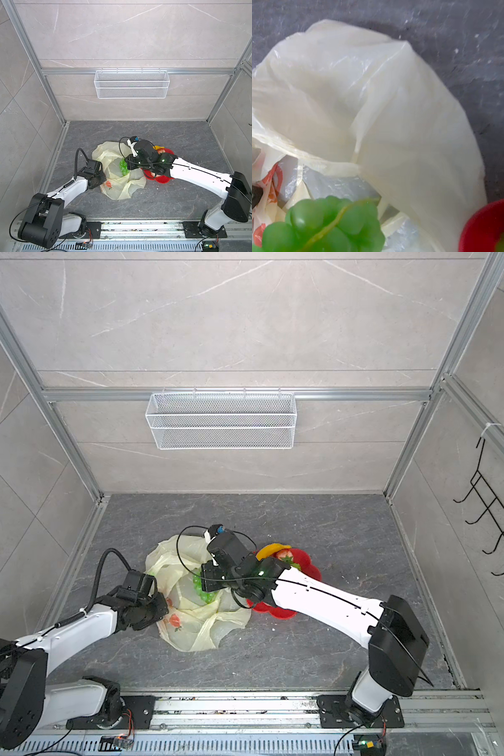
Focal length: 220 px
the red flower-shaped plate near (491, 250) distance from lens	232 mm.
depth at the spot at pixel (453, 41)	343 mm.
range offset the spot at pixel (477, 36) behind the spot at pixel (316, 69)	112 mm.
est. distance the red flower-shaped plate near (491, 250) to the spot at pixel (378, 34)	211 mm.
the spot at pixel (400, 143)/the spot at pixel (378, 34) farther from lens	The spot at pixel (378, 34).
